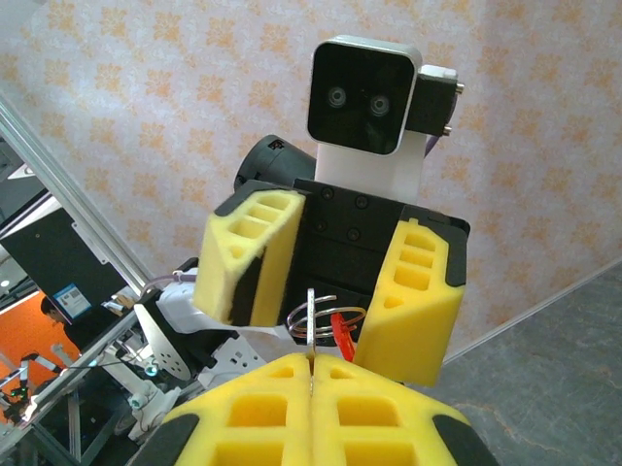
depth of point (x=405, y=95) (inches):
5.8
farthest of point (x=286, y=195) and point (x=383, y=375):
point (x=286, y=195)
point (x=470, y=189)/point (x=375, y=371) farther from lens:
point (x=470, y=189)
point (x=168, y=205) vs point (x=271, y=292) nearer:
point (x=271, y=292)
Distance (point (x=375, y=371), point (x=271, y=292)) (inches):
2.0
